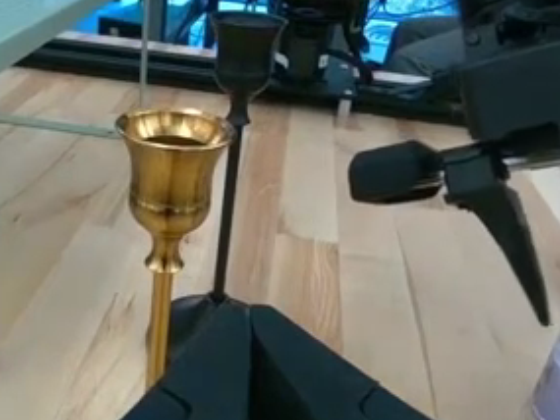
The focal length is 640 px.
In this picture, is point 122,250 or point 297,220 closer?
point 122,250

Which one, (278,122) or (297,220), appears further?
(278,122)

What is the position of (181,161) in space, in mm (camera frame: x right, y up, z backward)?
(-26, 13, -168)

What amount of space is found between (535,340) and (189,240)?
0.223 m

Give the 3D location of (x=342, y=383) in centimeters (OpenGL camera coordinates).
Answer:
(0.7, -2.0, -7.6)

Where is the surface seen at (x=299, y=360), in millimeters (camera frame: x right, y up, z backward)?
(2, -19, -83)

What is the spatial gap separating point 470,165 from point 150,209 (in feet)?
0.669

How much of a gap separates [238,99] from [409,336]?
0.185 metres

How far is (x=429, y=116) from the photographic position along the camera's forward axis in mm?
733

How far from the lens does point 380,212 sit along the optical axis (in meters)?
0.517

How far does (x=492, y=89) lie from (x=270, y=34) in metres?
0.099

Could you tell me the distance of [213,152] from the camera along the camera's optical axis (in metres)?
0.171

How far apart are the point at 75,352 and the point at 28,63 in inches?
20.39

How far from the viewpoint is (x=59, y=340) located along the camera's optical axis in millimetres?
327

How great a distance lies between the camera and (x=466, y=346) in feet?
1.253

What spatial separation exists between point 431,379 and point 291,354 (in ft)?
0.934

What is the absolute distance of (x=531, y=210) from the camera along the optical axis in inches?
22.06

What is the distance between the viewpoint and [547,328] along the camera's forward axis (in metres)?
0.410

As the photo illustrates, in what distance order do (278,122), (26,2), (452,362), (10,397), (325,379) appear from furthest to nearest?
1. (278,122)
2. (452,362)
3. (26,2)
4. (10,397)
5. (325,379)

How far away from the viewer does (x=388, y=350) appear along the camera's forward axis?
366 mm

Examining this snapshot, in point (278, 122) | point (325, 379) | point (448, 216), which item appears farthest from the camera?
point (278, 122)

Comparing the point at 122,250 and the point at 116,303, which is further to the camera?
the point at 122,250

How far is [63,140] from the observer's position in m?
0.557
